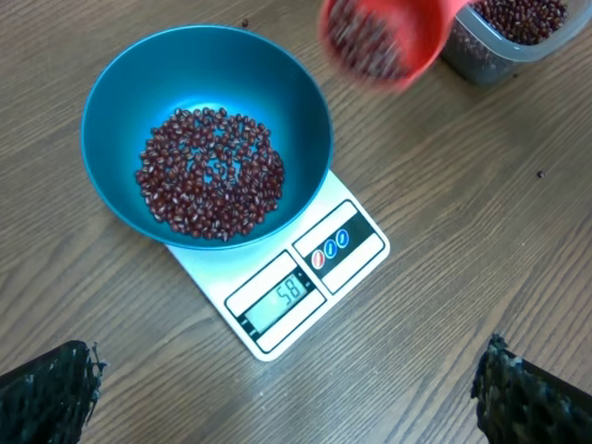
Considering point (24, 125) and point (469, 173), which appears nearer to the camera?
point (24, 125)

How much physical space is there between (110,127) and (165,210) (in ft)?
0.23

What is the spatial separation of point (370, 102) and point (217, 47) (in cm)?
17.8

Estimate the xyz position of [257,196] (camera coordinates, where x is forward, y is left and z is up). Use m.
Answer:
(0.320, 0.031, 0.020)

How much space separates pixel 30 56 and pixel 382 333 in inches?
16.39

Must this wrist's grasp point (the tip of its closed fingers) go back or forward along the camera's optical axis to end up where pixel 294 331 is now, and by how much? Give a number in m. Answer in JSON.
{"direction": "forward", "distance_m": 0.229}

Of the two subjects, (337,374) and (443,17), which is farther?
(337,374)

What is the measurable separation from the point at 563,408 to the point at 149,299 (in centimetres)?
31.0

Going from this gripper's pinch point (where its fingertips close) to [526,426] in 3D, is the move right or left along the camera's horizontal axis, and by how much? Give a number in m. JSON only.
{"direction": "right", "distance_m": 0.048}

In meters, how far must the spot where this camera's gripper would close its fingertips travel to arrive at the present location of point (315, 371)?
0.25

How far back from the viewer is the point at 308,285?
0.33 metres

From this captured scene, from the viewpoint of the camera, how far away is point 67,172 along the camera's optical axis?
348 mm

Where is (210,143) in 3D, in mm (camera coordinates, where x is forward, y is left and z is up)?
(327, 70, 64)

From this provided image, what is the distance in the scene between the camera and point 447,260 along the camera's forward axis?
0.38m

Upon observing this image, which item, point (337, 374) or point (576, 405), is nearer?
point (576, 405)

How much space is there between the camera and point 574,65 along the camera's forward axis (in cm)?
47.1

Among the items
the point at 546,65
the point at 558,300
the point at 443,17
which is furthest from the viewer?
the point at 546,65

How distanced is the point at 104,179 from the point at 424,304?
282 millimetres

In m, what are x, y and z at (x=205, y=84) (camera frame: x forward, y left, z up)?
(0.327, 0.075, 0.113)

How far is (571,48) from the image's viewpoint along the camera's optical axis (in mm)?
479

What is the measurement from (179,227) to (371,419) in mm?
220

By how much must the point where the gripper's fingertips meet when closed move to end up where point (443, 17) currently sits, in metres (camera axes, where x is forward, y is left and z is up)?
(0.100, -0.074, 0.134)

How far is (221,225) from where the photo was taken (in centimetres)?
30.7

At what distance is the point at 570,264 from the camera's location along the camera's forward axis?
39.6 centimetres

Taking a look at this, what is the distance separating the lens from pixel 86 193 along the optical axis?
34.5 centimetres

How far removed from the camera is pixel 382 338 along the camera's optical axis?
348 mm

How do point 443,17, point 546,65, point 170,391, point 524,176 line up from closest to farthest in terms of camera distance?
point 443,17 < point 170,391 < point 524,176 < point 546,65
